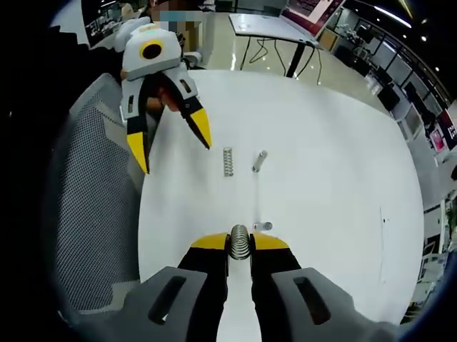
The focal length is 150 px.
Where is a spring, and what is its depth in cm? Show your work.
Pixel: (227, 151)
Edge pixels: (227, 147), (228, 176)
Size in pixels = √((228 - 227)² + (176 - 147)²) = 29 px
Physical size ≈ 5.3 cm
Depth = focal length × physical size / size in pixels = 150 × 5.3 / 29 = 27.4 cm
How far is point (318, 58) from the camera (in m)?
2.316
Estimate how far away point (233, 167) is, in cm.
27.0
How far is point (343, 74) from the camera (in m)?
2.233
